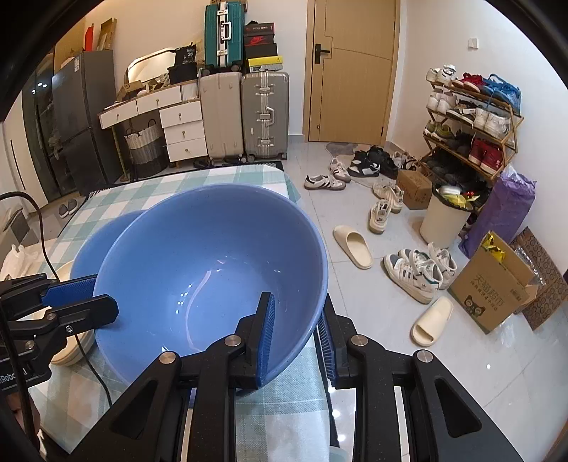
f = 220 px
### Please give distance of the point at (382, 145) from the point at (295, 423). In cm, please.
297.2 cm.

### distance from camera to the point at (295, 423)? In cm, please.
18.7 cm.

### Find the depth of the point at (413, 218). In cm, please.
132.5 cm.

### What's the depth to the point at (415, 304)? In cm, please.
86.1 cm.

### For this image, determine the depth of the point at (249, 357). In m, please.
0.074 m.

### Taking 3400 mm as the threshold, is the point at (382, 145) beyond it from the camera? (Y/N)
N.

